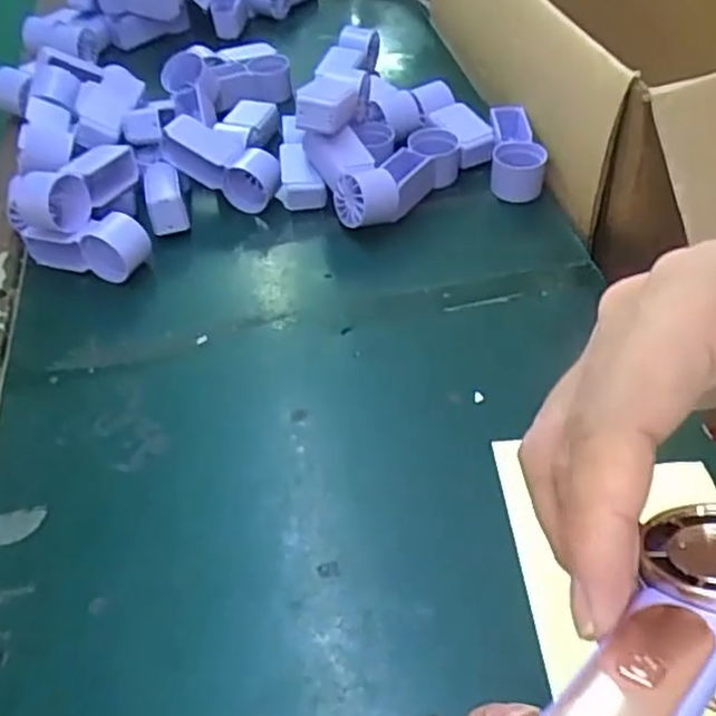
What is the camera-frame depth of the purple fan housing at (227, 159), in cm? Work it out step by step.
Edge pixels: (167, 124), (275, 195)
Actual size parallel to the image plane ≈ 9.9 cm
Size in pixels = √((275 − 167)² + (195 − 124)²) = 129 px
Focal length ≈ 730 px
Distance from the camera = focal length × actual size ÷ size in pixels = 730 × 9.9 ÷ 129 = 56.0 cm
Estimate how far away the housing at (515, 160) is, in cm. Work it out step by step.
Edge pixels: (518, 105), (519, 203)
Actual size parallel to the image plane ≈ 7.6 cm
Size in pixels = √((519 − 518)² + (203 − 105)²) = 98 px
Distance from the camera = focal length × actual size ÷ size in pixels = 730 × 7.6 ÷ 98 = 56.6 cm
